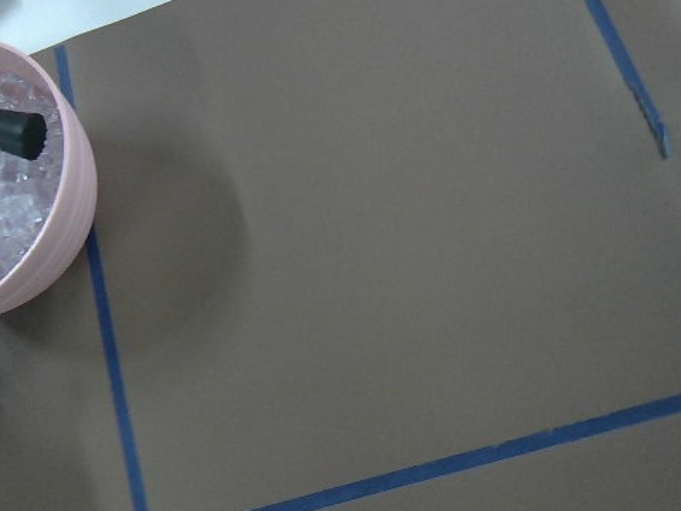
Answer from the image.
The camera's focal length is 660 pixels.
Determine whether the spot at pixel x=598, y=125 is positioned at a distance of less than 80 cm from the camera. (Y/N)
Y
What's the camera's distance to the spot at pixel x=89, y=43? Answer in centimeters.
53.3 cm
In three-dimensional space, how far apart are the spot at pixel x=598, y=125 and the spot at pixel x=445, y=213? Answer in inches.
4.5 in
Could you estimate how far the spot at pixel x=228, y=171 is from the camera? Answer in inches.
18.9 in
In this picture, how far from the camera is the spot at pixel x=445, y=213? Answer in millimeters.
444 mm
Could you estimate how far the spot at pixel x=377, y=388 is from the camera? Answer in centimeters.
42.5 cm
